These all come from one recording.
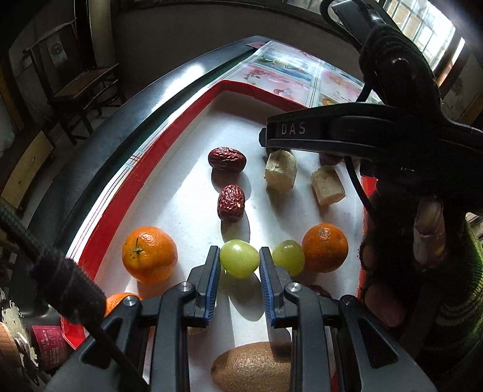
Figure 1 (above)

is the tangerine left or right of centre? right
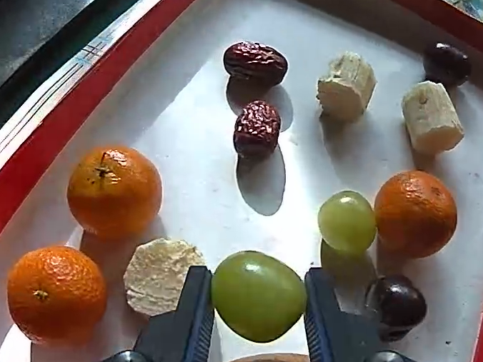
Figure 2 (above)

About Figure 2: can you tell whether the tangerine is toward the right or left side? right
